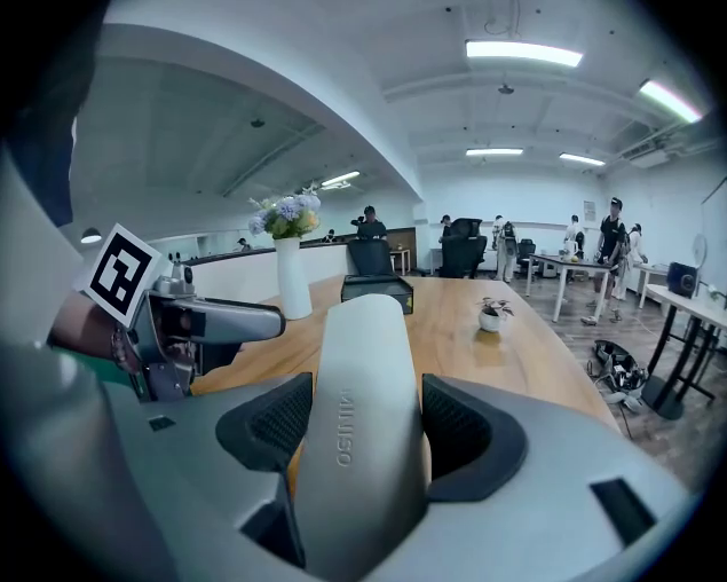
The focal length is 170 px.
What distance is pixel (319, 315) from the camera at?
About 51.9 centimetres.

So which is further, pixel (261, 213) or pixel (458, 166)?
Pixel (458, 166).

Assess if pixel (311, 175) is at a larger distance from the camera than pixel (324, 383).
Yes.

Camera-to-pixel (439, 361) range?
About 28.4 centimetres.

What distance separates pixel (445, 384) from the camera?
About 7.3 centimetres.

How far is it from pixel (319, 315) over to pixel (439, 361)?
About 36.1 centimetres.

